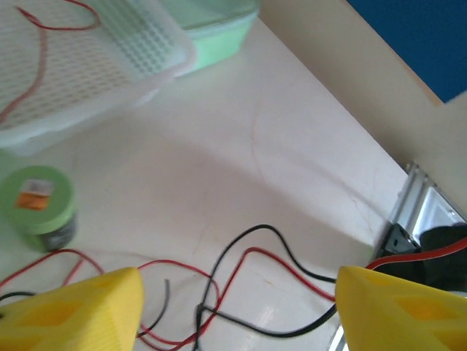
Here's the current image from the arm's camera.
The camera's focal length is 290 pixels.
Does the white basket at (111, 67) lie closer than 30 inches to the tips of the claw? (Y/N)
Y
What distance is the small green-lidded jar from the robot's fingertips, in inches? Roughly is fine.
8 inches
